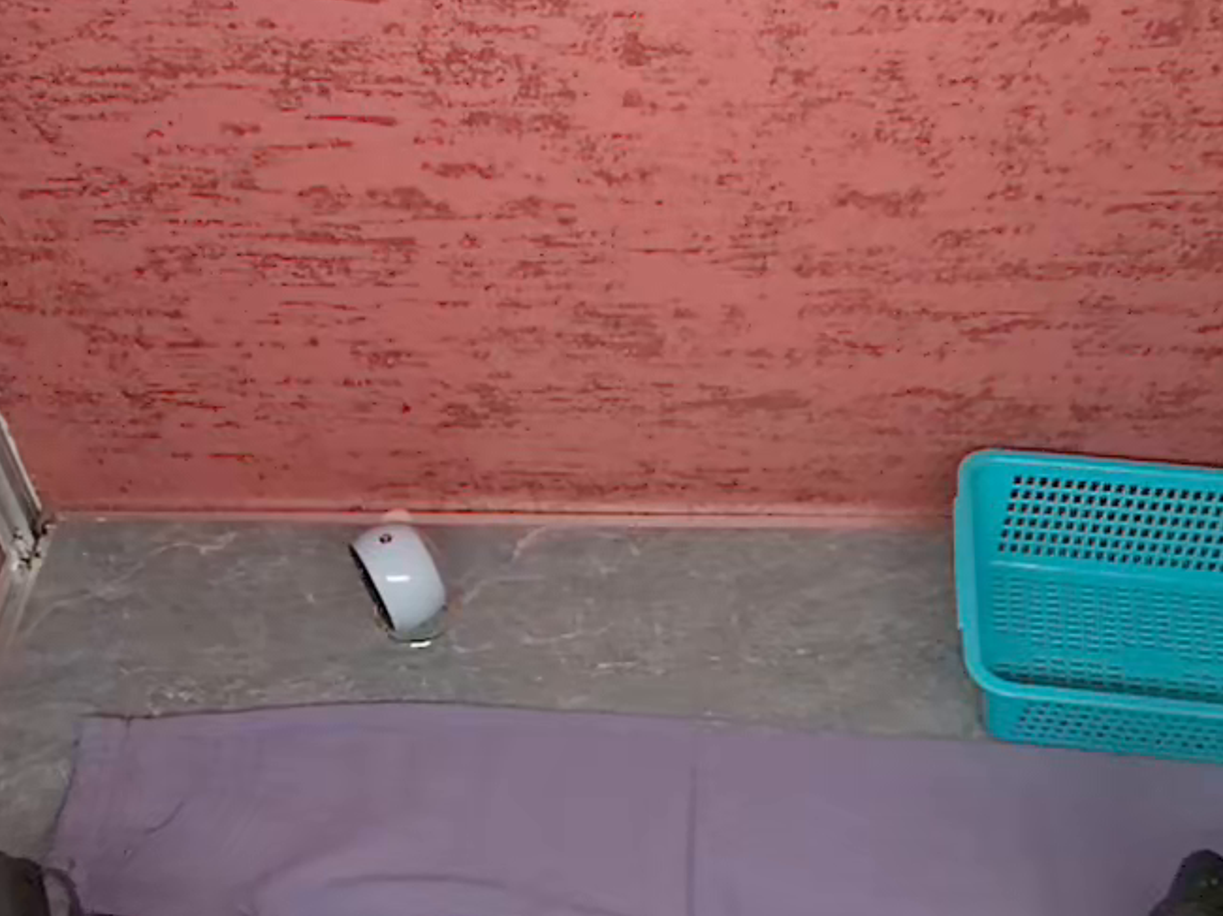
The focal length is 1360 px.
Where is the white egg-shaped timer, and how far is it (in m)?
(396, 563), 1.089 m
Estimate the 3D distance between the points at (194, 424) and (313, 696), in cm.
27.8
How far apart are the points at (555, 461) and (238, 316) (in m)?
0.298
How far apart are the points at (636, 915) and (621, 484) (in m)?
0.439
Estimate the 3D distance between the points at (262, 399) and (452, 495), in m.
0.190
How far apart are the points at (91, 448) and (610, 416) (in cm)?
46.4
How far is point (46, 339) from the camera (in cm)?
112.0
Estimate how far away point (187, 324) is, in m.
1.108
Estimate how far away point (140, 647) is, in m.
1.143
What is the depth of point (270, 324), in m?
1.105
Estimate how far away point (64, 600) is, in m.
1.186
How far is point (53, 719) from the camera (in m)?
1.093
